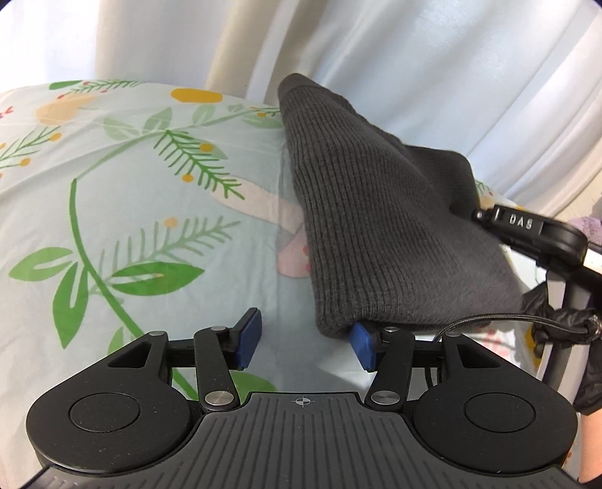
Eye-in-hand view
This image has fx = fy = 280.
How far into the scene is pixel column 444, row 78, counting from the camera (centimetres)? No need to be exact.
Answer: 34
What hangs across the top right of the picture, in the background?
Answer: It is a pale, whitish curtain-like fabric hanging in folds.
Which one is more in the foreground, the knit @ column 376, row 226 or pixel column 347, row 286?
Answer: pixel column 347, row 286
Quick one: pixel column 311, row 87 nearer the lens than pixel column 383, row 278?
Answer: no
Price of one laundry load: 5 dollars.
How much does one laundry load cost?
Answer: One laundry load costs 5 dollars.
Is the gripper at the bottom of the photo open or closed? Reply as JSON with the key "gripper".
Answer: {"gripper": "open"}
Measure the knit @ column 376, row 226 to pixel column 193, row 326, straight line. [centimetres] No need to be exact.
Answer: 12
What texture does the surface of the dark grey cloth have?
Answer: It has a ribbed texture with many narrow parallel lines.
